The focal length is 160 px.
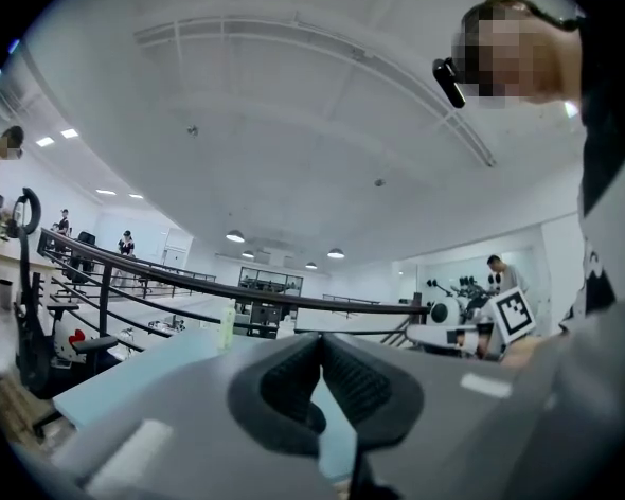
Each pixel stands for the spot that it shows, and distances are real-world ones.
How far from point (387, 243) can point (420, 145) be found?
2.76 m

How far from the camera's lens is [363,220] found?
15.899 feet

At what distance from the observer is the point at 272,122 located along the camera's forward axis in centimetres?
237.0

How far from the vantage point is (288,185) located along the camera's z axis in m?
4.01

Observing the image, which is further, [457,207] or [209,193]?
[209,193]

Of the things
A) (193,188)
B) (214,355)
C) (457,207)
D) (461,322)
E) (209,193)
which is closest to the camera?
(214,355)

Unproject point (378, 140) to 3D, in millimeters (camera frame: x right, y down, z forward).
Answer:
(1156, -1962, 2396)

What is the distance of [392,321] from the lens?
311.9cm

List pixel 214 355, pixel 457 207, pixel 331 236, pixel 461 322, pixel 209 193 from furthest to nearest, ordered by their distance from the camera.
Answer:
pixel 331 236 > pixel 209 193 > pixel 457 207 > pixel 461 322 > pixel 214 355

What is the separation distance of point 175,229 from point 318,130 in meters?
5.63

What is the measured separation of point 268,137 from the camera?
8.782ft

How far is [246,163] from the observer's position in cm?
335.7

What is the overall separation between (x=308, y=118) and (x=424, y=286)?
18.576 ft

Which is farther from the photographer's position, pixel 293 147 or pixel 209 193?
pixel 209 193

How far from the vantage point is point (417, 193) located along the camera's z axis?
3.34 meters

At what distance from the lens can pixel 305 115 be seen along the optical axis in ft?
7.26

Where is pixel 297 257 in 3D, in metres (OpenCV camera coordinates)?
(-0.687, 0.355, 7.093)

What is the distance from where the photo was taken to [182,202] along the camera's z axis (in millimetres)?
3386

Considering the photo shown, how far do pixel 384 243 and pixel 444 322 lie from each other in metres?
3.66

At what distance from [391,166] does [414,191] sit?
3.225 feet

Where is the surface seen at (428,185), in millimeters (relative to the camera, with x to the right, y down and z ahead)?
(2639, -1495, 3028)

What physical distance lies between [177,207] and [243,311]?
5.86 metres

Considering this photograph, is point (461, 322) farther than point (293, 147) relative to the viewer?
No
